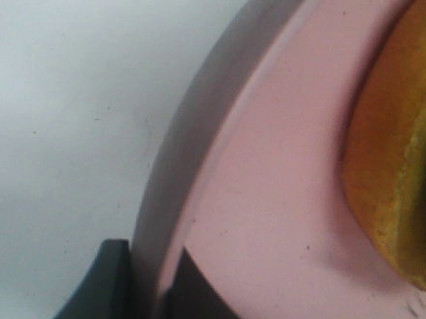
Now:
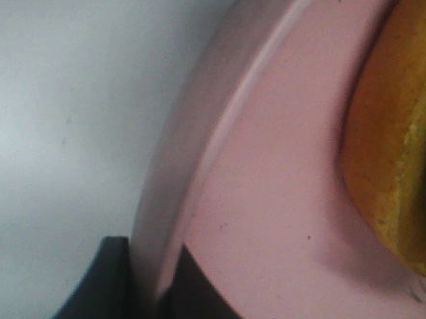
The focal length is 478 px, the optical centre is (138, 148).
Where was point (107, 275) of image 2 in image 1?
on the gripper
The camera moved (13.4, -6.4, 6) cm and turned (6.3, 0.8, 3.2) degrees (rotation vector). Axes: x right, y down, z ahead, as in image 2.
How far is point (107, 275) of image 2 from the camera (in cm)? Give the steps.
In image 1: it moves with the camera, so can't triangulate
Depth by eye: about 9.5 cm
